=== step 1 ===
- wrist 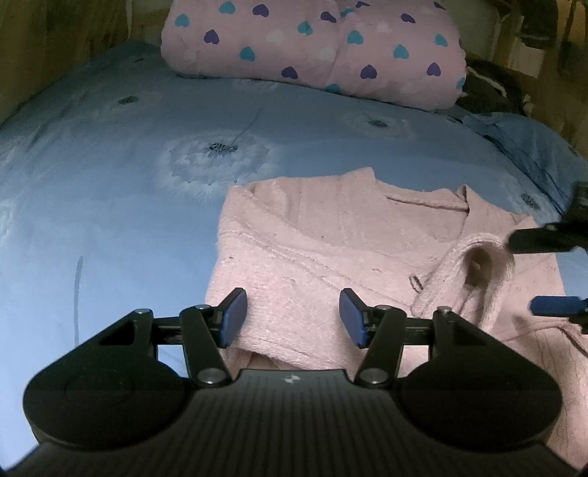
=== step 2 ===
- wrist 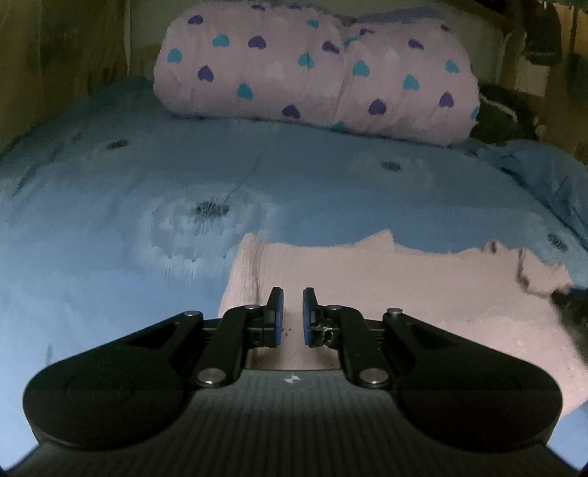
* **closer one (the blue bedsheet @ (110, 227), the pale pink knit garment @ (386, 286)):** The pale pink knit garment
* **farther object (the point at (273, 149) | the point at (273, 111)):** The point at (273, 111)
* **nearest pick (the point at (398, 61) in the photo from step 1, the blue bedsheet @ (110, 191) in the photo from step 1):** The blue bedsheet @ (110, 191) in the photo from step 1
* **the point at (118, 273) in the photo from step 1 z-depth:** 20.4 centimeters
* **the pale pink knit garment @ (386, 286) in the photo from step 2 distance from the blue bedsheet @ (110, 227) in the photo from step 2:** 30.7 centimeters
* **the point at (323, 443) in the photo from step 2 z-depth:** 4.0 centimeters
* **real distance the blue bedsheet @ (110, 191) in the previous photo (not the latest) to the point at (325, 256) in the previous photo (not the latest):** 26.4 centimeters
